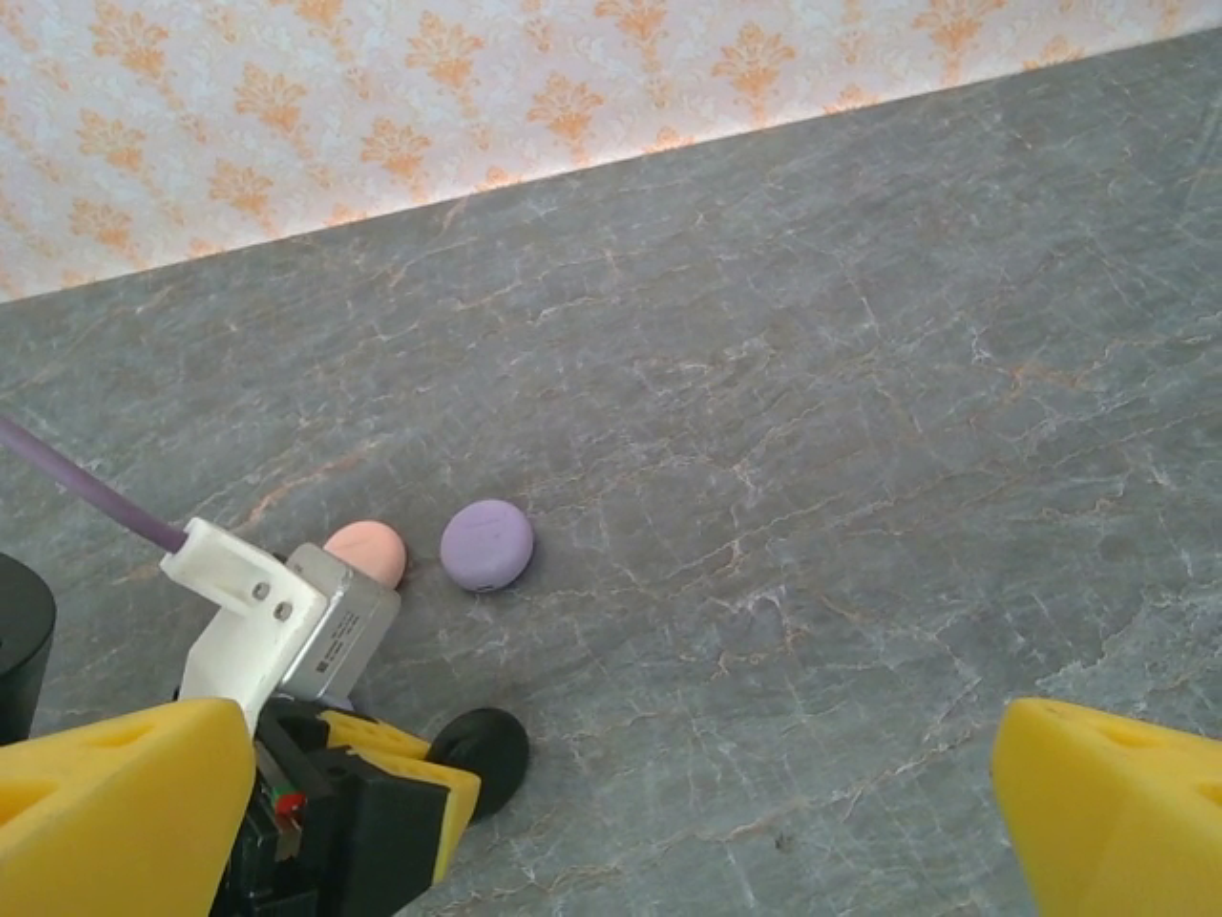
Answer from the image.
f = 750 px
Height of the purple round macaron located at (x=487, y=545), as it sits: 2.0 cm
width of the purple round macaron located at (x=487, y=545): 4.7 cm
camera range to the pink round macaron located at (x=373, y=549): 39.7 cm
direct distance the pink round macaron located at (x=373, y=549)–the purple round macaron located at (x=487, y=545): 6.6 cm
